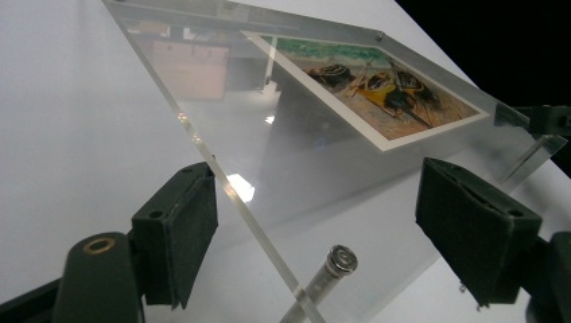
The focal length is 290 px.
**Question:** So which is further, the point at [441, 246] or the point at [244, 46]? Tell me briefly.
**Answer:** The point at [244, 46] is further away.

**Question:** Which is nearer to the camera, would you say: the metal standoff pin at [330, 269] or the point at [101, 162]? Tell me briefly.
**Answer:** the metal standoff pin at [330, 269]

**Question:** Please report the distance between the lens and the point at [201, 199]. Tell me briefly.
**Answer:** Close to 7.6 centimeters.

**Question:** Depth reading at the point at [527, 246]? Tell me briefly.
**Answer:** It's roughly 6.3 centimeters from the lens.

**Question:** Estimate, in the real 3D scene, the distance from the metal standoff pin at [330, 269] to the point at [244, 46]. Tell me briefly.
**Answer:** Around 15.3 centimeters.

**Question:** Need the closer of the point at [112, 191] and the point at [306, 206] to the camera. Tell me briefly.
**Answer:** The point at [306, 206] is closer.

